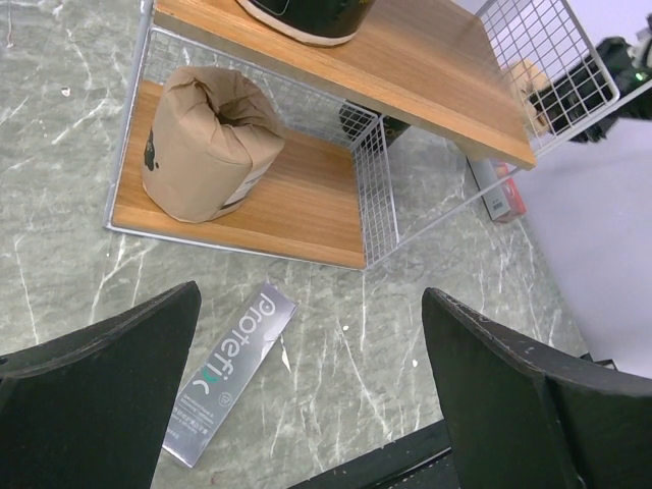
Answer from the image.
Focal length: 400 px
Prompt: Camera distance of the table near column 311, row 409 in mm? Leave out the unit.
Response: 411

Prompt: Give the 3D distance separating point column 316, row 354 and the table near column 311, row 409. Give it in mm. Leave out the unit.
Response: 58

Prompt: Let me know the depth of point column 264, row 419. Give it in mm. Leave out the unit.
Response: 382

